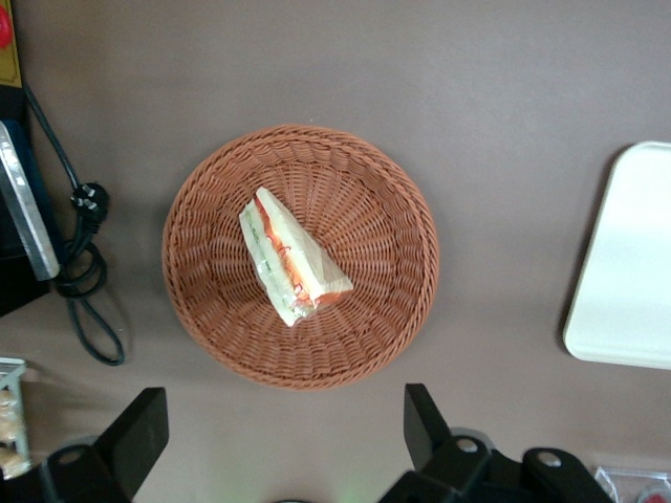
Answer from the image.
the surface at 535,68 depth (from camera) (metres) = 0.423
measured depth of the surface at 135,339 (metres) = 0.517
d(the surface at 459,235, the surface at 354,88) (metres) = 0.202
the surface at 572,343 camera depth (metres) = 0.505
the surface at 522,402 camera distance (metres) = 0.539
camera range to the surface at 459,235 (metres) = 0.475
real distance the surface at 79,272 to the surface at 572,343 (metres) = 0.613
